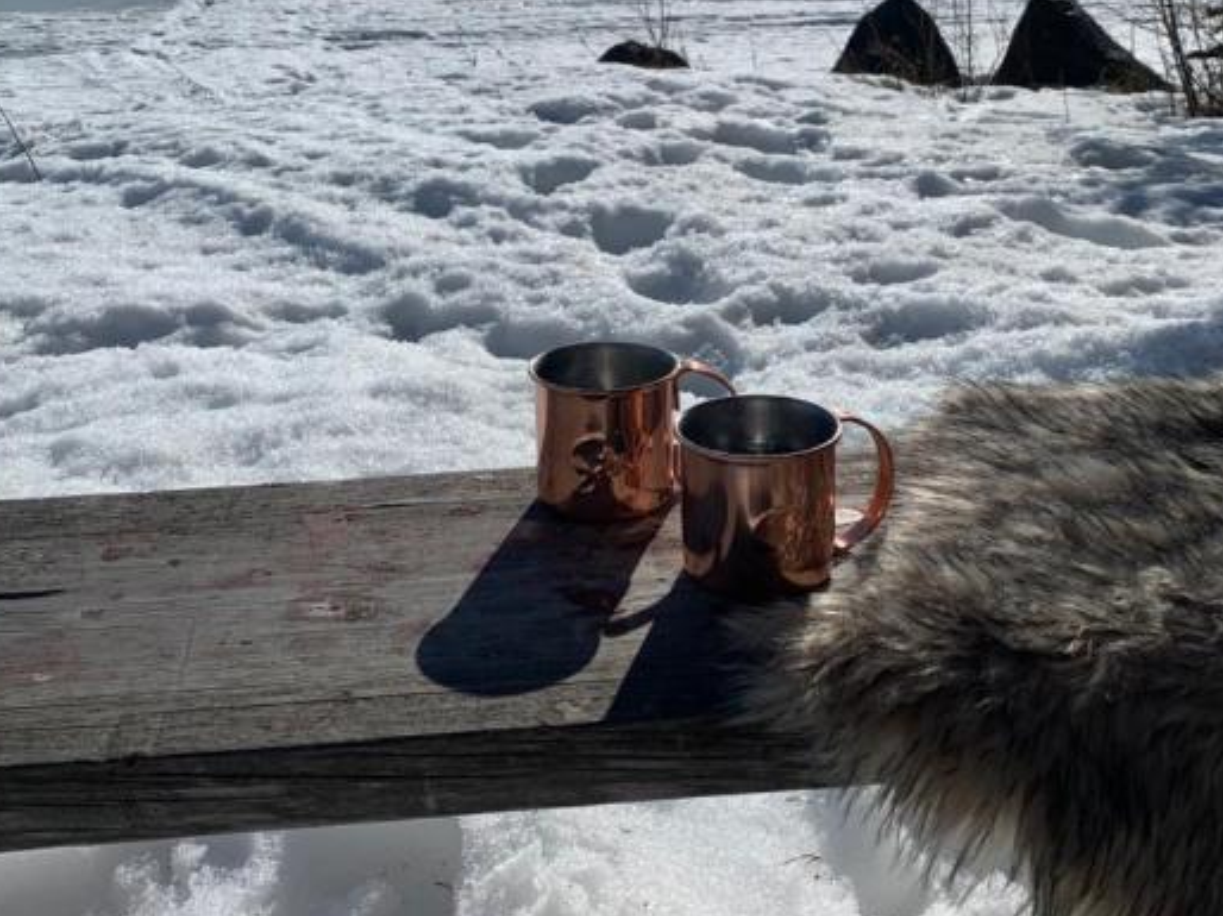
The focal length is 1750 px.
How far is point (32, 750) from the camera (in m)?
0.775
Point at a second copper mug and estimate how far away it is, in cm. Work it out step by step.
Location: (769, 493)
Endpoints: (743, 593), (795, 400)
Span in pixels = √((795 - 743)² + (593 - 400)²) = 200 px
Actual span ≈ 9.6 cm
Depth = focal length × actual span / span in pixels = 1750 × 9.6 / 200 = 84.0 cm
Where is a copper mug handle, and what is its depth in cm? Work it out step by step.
Location: (876, 498)
Endpoints: (845, 555), (879, 429)
Span in pixels = √((879 - 845)² + (555 - 429)²) = 131 px
Actual span ≈ 6.5 cm
Depth = focal length × actual span / span in pixels = 1750 × 6.5 / 131 = 86.8 cm
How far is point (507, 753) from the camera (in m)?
0.786
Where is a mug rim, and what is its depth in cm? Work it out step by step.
Location: (757, 455)
Endpoints: (672, 431), (843, 429)
Span in pixels = √((843 - 672)² + (431 - 429)²) = 171 px
Actual span ≈ 8.4 cm
Depth = focal length × actual span / span in pixels = 1750 × 8.4 / 171 = 86.0 cm
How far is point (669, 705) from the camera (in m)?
0.794
